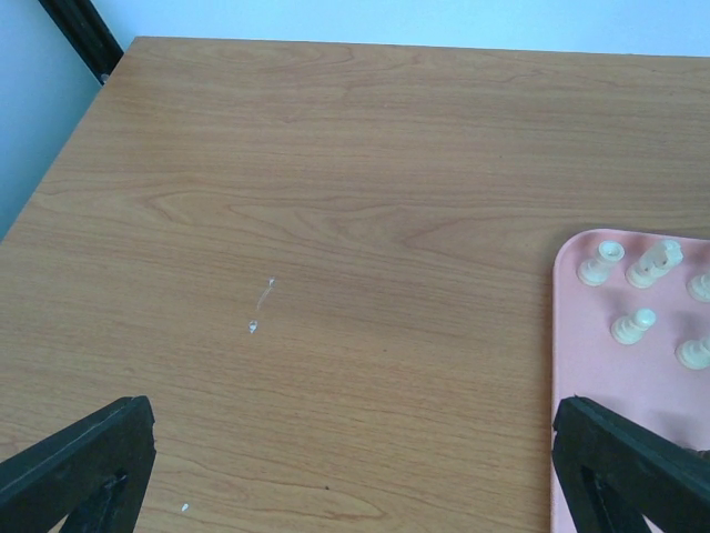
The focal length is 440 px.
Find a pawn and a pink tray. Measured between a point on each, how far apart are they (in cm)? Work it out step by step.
Pawn: at (629, 328), depth ≈ 24.1 cm
Pink tray: at (639, 380), depth ≈ 23.9 cm
Offset in the image plane ≈ 2.9 cm
Depth offset = 24.1 - 23.9 = 0.2 cm
Straight-line distance = √(offset in the image plane² + depth offset²) = √(2.9² + 0.2²) = 2.9 cm
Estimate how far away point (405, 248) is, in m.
0.296
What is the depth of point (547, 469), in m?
0.225
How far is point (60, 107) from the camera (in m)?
0.426
